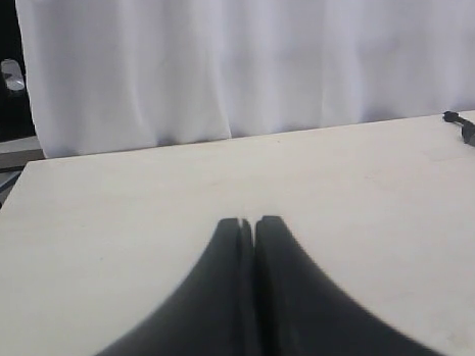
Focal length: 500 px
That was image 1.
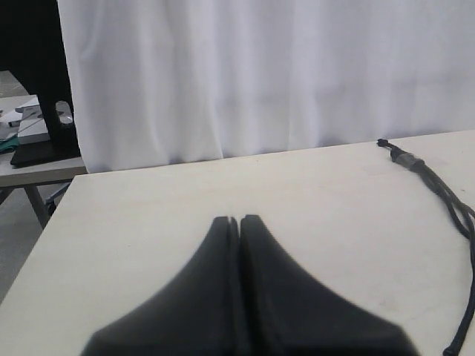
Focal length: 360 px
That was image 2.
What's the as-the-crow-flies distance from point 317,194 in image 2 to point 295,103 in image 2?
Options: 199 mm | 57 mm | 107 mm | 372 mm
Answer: 199 mm
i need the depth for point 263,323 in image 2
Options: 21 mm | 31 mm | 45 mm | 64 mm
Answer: 64 mm
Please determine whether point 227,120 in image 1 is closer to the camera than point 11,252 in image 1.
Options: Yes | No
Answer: No
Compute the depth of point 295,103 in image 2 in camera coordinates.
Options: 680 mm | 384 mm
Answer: 680 mm
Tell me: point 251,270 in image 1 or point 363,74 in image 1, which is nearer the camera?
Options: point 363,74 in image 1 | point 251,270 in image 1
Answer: point 251,270 in image 1
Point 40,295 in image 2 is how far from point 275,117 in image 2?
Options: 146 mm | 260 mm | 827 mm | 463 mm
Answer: 463 mm
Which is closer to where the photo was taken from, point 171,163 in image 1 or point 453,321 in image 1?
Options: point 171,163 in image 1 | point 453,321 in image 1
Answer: point 453,321 in image 1
